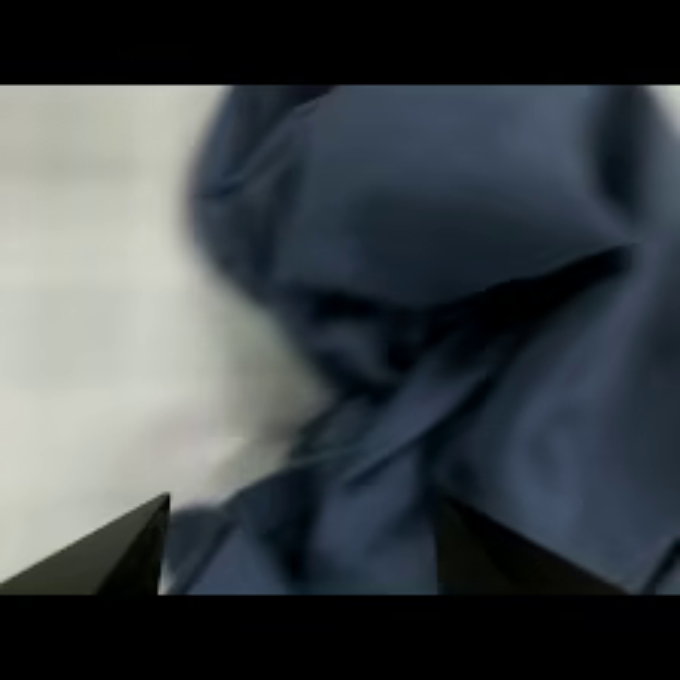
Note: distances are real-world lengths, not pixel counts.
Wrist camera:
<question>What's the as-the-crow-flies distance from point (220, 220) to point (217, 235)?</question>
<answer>It comes to 6 millimeters.</answer>
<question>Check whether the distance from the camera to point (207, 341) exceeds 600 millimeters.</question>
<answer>no</answer>
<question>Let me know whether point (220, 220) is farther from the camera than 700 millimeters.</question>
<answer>no</answer>
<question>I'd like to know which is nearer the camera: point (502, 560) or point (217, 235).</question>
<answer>point (502, 560)</answer>
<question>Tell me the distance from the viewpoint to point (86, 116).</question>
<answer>Close to 288 millimeters.</answer>
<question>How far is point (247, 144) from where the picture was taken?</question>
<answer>About 286 millimeters.</answer>
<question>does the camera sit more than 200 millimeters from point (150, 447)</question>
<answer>yes</answer>
